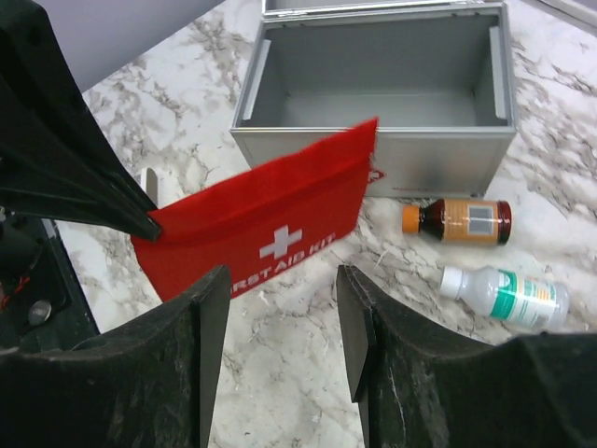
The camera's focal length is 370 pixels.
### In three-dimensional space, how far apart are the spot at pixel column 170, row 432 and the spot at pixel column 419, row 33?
429 millimeters.

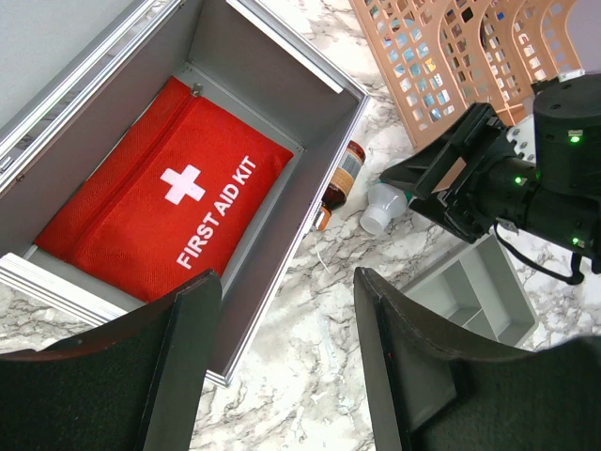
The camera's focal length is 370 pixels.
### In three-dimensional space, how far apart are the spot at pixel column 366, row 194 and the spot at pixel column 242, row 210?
173 millimeters.

